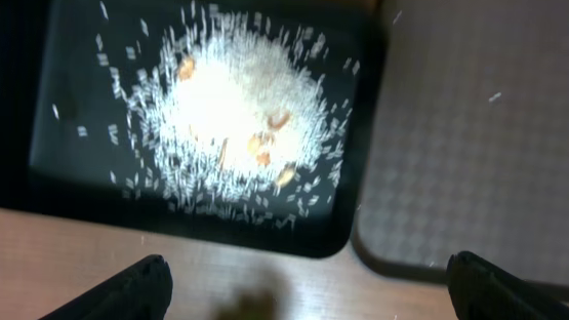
For alignment with the black tray seen at (43, 167), is a rightward move of the end effector required?
Options: Yes | No
No
how far forward along the tool axis is the black tray seen at (43, 167) relative to the finger tips
Options: 99mm | 61mm | 161mm
161mm
